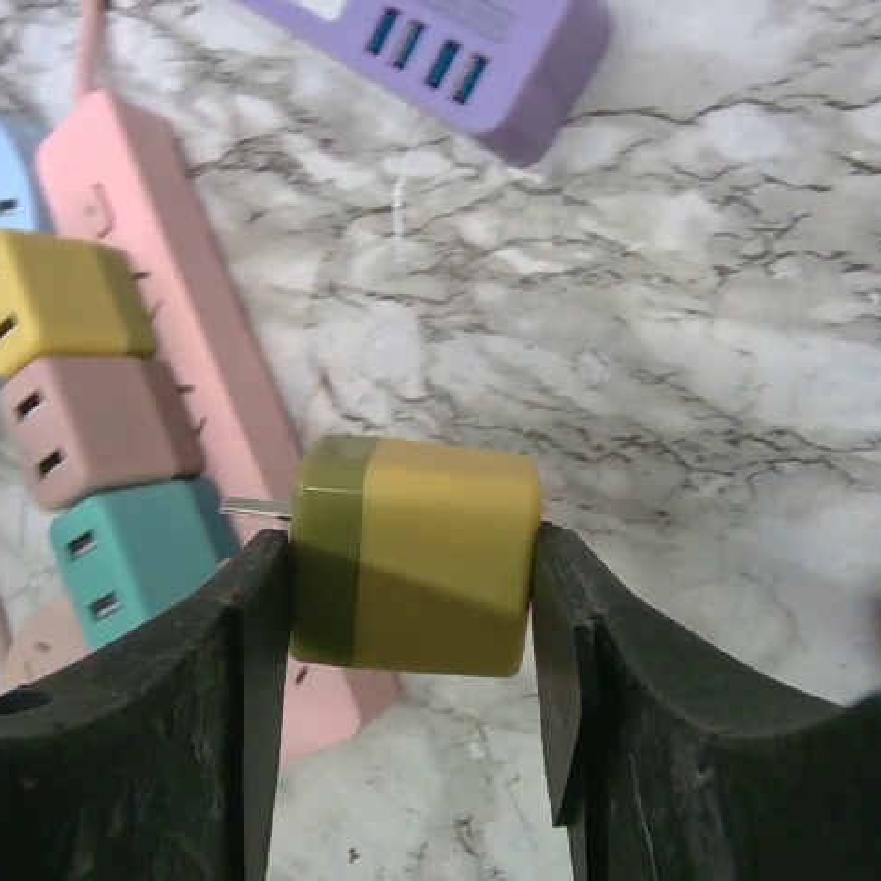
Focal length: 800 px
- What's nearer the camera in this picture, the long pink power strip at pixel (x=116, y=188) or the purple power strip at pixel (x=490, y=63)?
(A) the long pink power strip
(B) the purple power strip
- B
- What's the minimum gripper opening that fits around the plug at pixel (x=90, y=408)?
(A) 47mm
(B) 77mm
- A
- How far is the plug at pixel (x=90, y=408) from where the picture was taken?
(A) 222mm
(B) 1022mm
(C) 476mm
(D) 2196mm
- A
